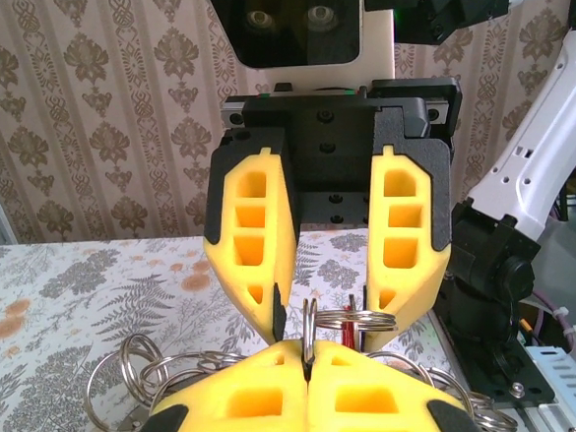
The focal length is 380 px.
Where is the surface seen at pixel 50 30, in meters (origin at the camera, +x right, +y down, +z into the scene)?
(-0.355, -0.277, 0.582)

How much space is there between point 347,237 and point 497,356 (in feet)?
0.994

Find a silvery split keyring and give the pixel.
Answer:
(309, 323)

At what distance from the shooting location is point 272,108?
0.149m

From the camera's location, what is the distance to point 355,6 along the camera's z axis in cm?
11.1

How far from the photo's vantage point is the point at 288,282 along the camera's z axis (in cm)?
14.9

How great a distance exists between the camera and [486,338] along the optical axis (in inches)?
15.53

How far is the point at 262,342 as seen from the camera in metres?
0.442

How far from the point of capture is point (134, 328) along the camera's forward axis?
47.8 centimetres

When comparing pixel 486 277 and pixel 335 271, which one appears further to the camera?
pixel 335 271

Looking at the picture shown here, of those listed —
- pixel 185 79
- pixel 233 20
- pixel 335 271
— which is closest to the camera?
pixel 233 20

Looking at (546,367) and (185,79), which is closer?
(546,367)

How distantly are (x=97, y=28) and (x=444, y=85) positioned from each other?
0.599 metres

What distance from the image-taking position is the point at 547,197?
337 millimetres

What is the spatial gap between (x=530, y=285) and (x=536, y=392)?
4.13 inches

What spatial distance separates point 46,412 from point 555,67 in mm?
591

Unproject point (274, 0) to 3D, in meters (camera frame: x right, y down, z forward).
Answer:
(-0.004, -0.063, 0.112)

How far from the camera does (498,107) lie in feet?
2.047
